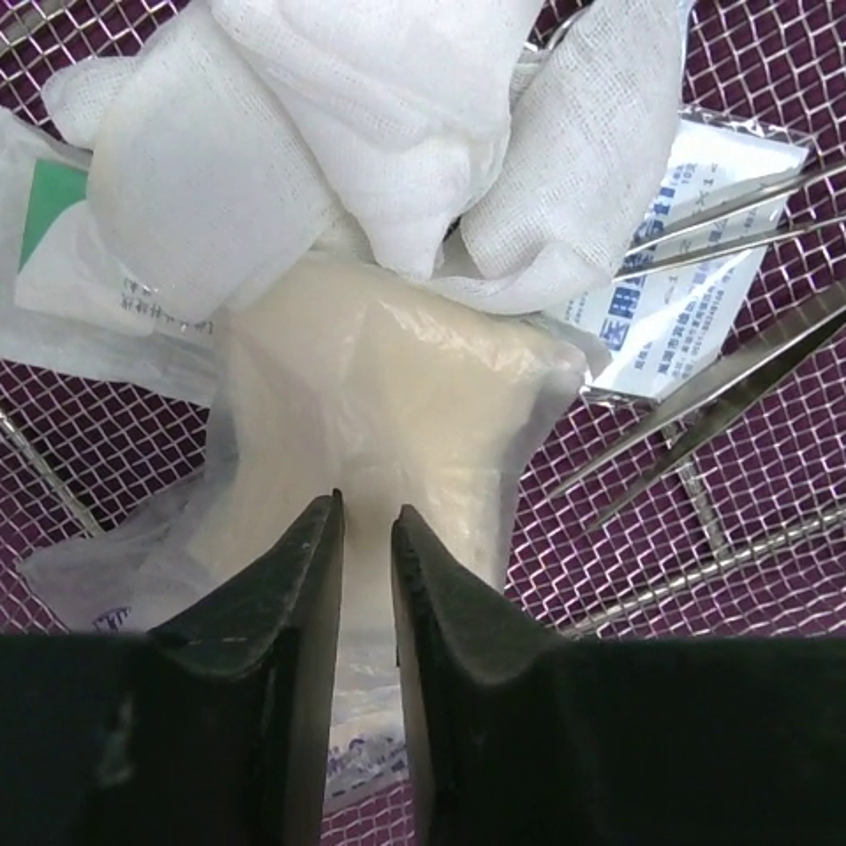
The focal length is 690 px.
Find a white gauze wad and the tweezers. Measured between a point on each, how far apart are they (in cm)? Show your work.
White gauze wad: pixel (395, 87), depth ≈ 12.3 cm
Tweezers: pixel (732, 383), depth ≈ 16.7 cm
Difference in the image plane ≈ 9.7 cm
Depth difference = 16.7 - 12.3 = 4.4 cm
Straight-line distance = sqrt(difference in the image plane^2 + depth difference^2) = sqrt(9.7^2 + 4.4^2) = 10.7 cm
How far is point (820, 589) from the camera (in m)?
0.20
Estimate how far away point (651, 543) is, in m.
0.20
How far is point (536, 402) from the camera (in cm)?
15.7
